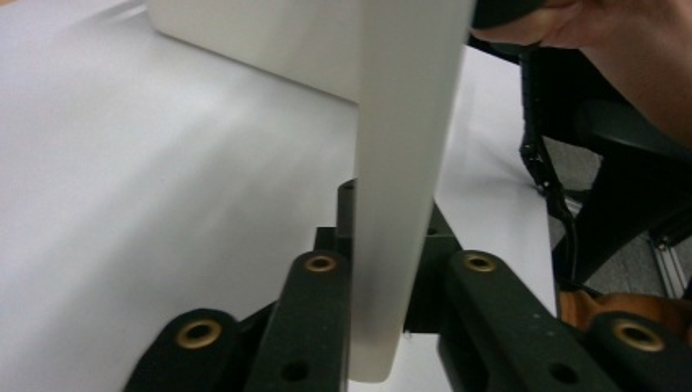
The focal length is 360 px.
Prompt: the depth at the case at (x=400, y=164)? (in centimeters) Digits only.
Response: 6.3

Prompt: Quick one: depth of the point at (x=115, y=128)? (in centimeters) Digits only.
Response: 24.6

Prompt: Report the depth value at the point at (x=624, y=273). (in centimeters) Digits only.
Response: 118.8

